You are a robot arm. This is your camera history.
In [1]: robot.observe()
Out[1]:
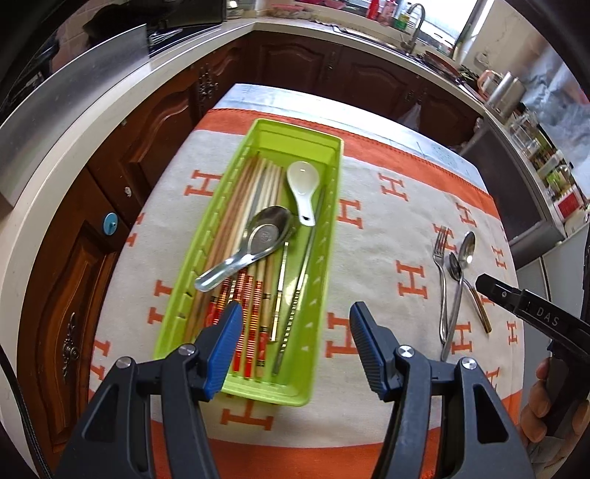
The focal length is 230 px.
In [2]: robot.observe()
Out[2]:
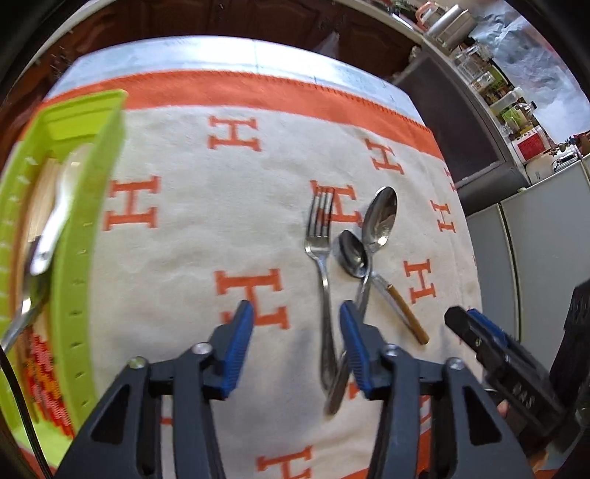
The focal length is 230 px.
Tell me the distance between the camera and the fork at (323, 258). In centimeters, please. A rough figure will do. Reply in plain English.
The distance between the lens and the fork at (323, 258) is 18 centimetres.
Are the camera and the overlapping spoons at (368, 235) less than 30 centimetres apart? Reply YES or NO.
YES
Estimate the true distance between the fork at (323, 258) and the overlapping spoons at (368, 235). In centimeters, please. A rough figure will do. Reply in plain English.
The actual distance between the fork at (323, 258) and the overlapping spoons at (368, 235) is close to 5 centimetres.
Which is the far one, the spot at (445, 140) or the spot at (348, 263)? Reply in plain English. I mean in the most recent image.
Of the spot at (445, 140) and the spot at (348, 263), the more remote from the camera is the spot at (445, 140).
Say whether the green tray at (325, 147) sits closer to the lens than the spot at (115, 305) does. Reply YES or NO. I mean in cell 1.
NO
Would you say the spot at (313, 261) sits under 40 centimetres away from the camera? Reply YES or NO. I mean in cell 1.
YES
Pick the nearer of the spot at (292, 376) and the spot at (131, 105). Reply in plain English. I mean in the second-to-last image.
In the comparison between the spot at (292, 376) and the spot at (131, 105), the closer to the camera is the spot at (292, 376).
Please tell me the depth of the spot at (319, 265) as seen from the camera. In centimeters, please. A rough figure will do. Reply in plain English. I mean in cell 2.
Measured from the camera, the spot at (319, 265) is 18 centimetres away.
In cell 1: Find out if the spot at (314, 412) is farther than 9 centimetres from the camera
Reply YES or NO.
YES
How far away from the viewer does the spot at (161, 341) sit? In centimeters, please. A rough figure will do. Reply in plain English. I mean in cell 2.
The estimated depth of the spot at (161, 341) from the camera is 13 centimetres.
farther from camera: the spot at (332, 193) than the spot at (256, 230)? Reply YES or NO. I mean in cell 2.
YES
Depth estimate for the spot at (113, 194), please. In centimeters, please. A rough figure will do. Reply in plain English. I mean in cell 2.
Along the camera's viewing axis, the spot at (113, 194) is 14 centimetres out.
